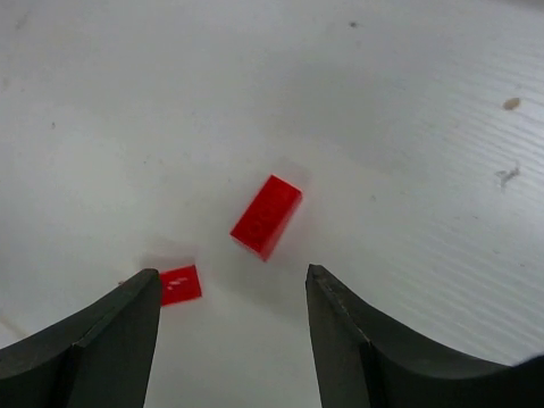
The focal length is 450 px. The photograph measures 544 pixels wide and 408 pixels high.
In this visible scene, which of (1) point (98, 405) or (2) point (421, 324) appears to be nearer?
(1) point (98, 405)

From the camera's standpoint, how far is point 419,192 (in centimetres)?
18.4

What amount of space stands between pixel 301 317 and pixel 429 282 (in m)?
0.055

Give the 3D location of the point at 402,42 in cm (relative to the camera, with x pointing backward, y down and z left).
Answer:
(-18.7, -6.5, -5.3)

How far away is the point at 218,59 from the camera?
0.691 ft

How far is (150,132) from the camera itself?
221 millimetres

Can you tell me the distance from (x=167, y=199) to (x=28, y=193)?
89 millimetres

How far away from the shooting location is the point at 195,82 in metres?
0.214

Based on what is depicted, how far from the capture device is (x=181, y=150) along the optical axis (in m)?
0.215

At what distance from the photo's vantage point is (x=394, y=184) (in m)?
0.186

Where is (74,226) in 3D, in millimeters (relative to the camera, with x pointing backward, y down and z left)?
(-233, 12, 105)

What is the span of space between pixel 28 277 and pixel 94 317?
0.568ft

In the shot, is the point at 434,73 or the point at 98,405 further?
the point at 434,73

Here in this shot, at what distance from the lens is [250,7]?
20.7cm

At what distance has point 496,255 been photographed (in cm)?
17.5

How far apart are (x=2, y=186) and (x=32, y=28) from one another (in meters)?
0.090

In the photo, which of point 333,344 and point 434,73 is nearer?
point 333,344
